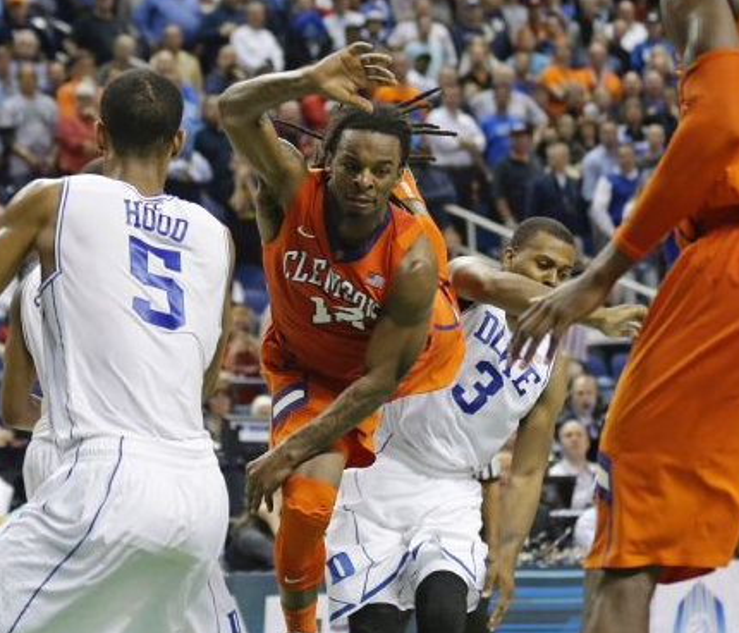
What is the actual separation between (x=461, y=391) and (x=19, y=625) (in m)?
3.25

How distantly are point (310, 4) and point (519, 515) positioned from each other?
14.1 m

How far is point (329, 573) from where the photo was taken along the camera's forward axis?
24.4 feet

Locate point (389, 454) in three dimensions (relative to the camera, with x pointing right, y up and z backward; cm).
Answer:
(7, -51, -772)

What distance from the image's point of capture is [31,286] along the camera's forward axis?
5987 millimetres

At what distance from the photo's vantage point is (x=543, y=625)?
12.7m

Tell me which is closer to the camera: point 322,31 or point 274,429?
point 274,429

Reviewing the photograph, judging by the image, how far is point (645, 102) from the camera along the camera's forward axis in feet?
76.3

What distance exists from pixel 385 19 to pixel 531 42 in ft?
5.75

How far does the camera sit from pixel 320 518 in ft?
21.7

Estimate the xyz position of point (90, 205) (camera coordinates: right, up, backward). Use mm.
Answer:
(-688, 273, -5184)

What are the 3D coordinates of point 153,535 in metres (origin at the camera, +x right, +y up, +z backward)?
(-0.52, -0.53, -5.05)

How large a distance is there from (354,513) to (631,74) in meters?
15.9

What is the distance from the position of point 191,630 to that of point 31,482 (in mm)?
870

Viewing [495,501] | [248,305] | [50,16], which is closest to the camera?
[495,501]

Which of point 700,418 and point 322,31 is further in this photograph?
point 322,31

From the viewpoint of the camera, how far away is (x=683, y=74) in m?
4.69

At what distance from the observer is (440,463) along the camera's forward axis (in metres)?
7.71

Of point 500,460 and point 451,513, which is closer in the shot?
point 451,513

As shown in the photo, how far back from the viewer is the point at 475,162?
20520 millimetres

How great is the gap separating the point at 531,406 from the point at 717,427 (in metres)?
3.58

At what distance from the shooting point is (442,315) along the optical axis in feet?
24.0

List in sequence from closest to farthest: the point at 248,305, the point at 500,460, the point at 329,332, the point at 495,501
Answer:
1. the point at 329,332
2. the point at 495,501
3. the point at 500,460
4. the point at 248,305
